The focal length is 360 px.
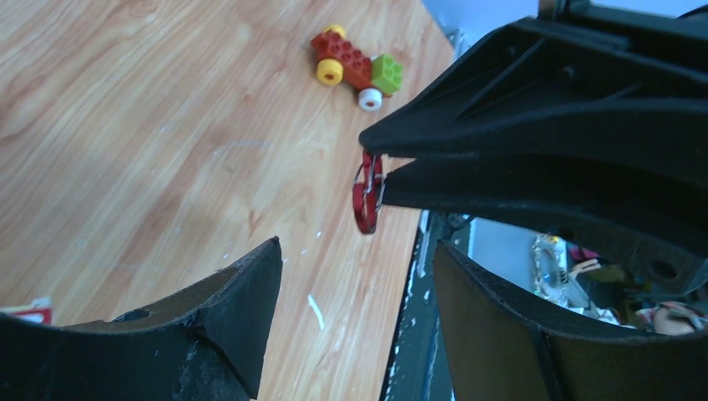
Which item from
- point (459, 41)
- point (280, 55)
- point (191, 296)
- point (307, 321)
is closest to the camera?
point (191, 296)

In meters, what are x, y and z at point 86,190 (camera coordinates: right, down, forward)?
(-0.170, -0.009, 0.221)

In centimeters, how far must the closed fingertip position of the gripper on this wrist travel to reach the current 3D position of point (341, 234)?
22.2

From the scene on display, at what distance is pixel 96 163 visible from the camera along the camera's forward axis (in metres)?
0.228

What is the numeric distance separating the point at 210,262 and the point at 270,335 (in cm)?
7.7

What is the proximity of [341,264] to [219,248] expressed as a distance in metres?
0.127

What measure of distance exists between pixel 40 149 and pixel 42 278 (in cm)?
7.5

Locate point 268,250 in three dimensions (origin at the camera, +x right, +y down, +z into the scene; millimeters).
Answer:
(-33, 17, 129)

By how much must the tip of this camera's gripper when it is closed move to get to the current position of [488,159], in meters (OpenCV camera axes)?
(0.058, -0.037, 0.009)

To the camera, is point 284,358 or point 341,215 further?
point 341,215

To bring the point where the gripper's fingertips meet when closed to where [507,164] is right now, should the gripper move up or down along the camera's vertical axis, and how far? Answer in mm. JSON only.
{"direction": "up", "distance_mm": 34}

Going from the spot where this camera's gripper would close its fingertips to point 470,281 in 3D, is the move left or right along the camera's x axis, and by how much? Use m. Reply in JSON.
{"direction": "right", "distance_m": 0.032}

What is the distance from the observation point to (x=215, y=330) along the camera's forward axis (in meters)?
0.082

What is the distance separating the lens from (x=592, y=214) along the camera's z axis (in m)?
0.127

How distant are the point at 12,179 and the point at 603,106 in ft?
0.918

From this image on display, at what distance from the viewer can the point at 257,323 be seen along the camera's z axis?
0.113 meters

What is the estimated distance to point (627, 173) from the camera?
12.9 centimetres

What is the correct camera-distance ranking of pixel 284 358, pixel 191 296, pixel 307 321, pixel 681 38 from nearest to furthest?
pixel 191 296
pixel 681 38
pixel 284 358
pixel 307 321

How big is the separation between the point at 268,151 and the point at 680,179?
288mm

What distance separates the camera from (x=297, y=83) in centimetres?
36.8

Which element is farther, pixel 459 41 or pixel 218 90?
pixel 459 41

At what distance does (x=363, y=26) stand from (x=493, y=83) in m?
0.390

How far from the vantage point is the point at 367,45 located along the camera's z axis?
471 mm

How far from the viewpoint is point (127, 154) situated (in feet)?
0.795

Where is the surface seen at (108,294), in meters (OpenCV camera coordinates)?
(-0.155, 0.056, 0.219)

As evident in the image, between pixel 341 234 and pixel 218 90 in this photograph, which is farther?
pixel 341 234

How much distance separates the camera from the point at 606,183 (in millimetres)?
134
